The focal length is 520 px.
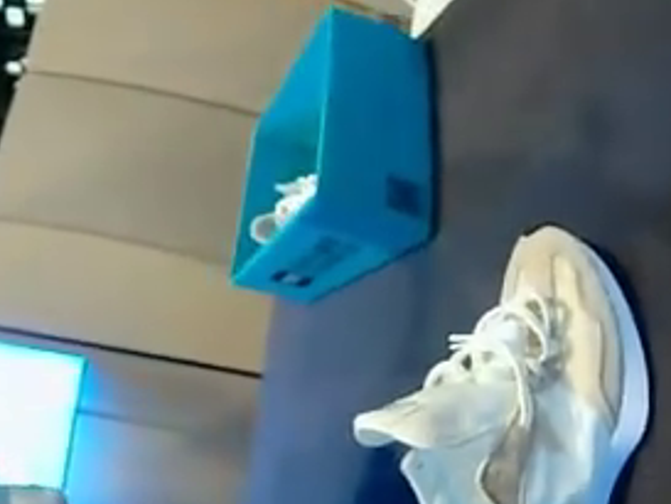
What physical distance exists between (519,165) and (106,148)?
2.34 meters

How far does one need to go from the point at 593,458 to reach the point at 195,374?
1.93 m

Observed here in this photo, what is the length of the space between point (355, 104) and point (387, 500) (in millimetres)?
434

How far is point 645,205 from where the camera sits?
0.32 metres

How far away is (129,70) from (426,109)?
7.464ft

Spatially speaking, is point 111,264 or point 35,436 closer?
point 35,436

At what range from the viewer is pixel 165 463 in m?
1.92

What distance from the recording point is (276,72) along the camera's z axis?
8.778 ft

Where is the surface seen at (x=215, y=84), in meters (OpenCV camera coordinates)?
(-0.580, -0.900, 2.586)

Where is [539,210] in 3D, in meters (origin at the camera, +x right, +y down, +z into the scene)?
(0.174, -0.043, 0.420)

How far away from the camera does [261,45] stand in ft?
8.65

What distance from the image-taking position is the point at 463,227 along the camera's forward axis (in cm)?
52.1

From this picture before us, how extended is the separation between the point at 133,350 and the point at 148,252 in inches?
22.69

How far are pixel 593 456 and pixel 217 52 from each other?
2.69 m

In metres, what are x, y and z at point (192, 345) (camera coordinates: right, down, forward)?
(-0.595, 0.386, 2.082)

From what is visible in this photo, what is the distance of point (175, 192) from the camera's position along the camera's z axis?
2.44m

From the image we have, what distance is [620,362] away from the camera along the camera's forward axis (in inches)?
10.68

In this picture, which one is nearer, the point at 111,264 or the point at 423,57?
the point at 423,57

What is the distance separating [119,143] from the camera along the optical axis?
7.852 feet

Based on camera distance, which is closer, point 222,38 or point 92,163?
point 92,163

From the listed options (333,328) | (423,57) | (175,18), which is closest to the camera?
(423,57)

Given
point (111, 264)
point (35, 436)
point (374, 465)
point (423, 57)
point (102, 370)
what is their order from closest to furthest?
point (374, 465) < point (423, 57) < point (35, 436) < point (102, 370) < point (111, 264)

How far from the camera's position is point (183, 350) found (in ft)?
6.70
